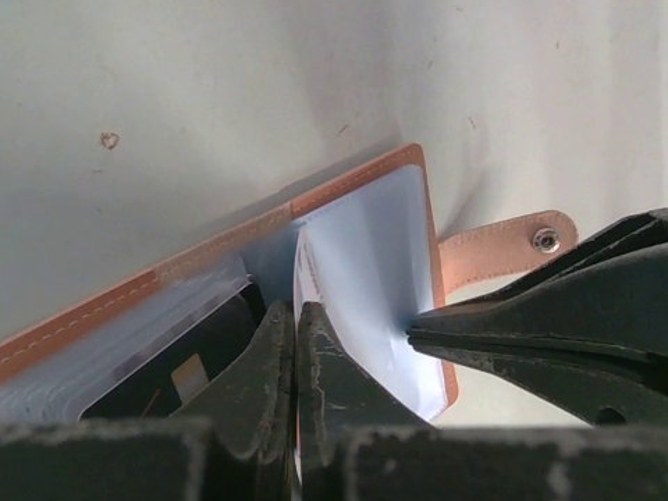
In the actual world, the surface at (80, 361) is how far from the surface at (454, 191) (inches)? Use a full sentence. The Euclidean distance from the surface at (80, 361) to the surface at (454, 191) measures 6.0 in.
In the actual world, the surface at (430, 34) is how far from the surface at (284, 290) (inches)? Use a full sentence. The Euclidean distance from the surface at (430, 34) to the surface at (284, 290) measures 4.1 in.
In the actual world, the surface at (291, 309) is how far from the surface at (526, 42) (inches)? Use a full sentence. The Euclidean distance from the surface at (291, 309) to the surface at (526, 42) measures 6.9 in.
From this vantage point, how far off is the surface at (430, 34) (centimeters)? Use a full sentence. In this image, the depth of the surface at (430, 34) is roughly 20.5 cm.
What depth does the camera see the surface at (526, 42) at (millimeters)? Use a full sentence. The camera is separated from the surface at (526, 42) by 251 mm.
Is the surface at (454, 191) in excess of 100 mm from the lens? yes
